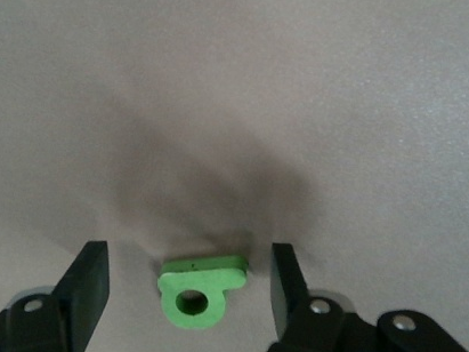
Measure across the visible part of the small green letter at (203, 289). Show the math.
True size: about 2.5 cm
Edges: (201, 258), (207, 327)
Apparent size = sqrt((207 - 201)^2 + (327 - 258)^2) = 69 px
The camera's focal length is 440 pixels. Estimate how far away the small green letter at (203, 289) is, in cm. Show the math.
Depth = focal length * true size / apparent size = 440 * 2.5 / 69 = 15.9 cm
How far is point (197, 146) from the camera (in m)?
0.153
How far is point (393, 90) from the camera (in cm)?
14.4
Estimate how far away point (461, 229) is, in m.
0.152
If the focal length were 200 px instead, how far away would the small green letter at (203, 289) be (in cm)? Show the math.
Depth = focal length * true size / apparent size = 200 * 2.5 / 69 = 7.2 cm
